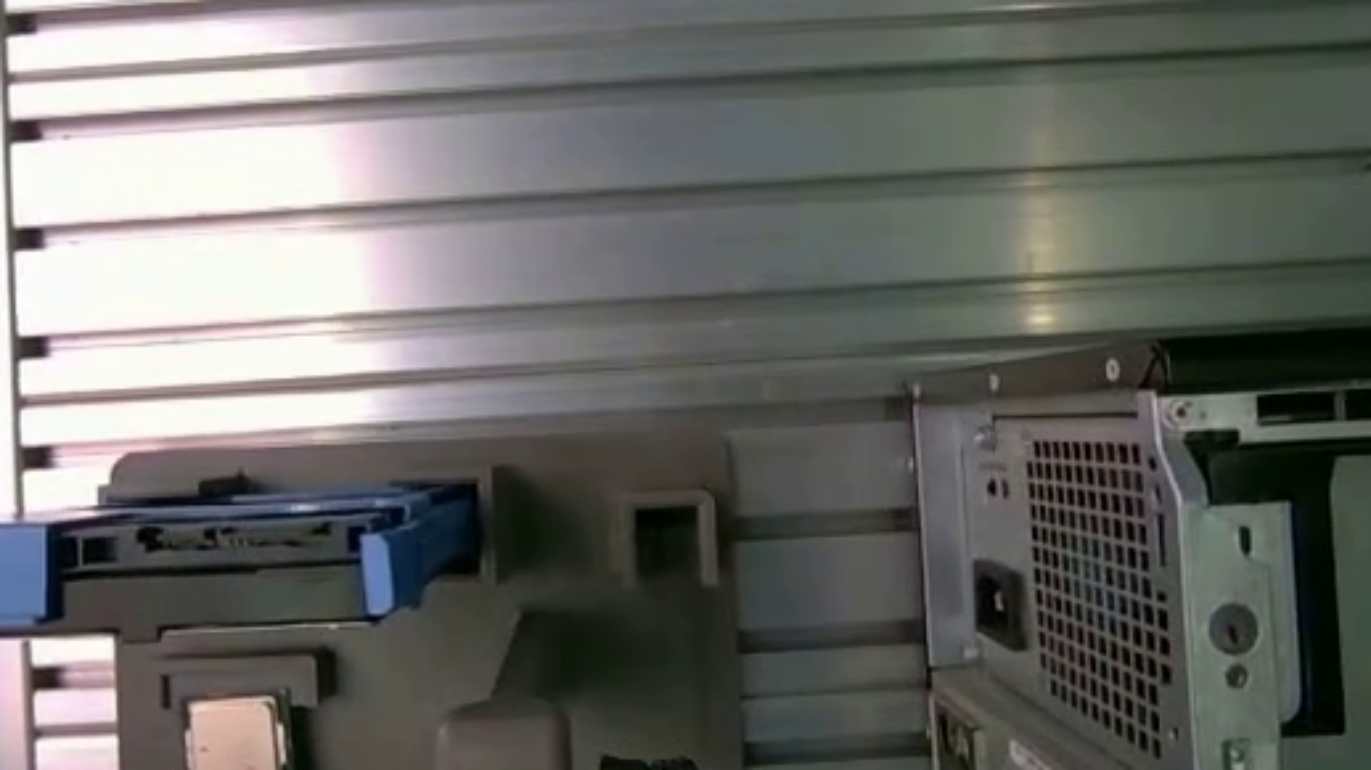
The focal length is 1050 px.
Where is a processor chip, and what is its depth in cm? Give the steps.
Position in the image: (236, 734)
Opposite edges: (186, 747), (287, 747)
Span in the image = 287 - 186 = 101 px
True span ≈ 3.4 cm
Depth = focal length × true span / span in the image = 1050 × 3.4 / 101 = 35.3 cm
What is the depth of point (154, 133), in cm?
37.8
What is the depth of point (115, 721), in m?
0.37
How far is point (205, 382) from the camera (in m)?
0.37
